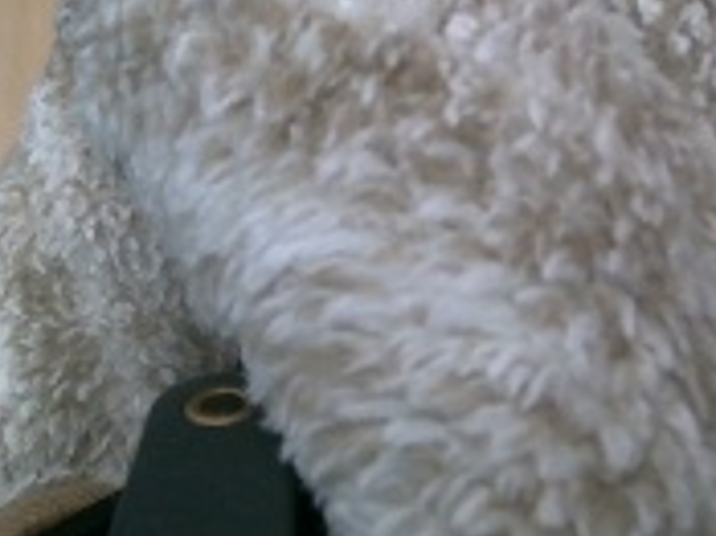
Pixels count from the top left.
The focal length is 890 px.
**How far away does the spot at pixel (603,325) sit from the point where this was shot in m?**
0.064 m

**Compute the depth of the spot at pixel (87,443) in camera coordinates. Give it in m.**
0.100 m

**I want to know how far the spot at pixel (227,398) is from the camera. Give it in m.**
0.078 m

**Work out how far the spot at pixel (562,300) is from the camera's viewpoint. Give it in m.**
0.065 m

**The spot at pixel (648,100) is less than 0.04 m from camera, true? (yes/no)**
No

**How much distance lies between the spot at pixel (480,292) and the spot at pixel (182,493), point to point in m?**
0.026 m

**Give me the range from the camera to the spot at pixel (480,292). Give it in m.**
0.066 m

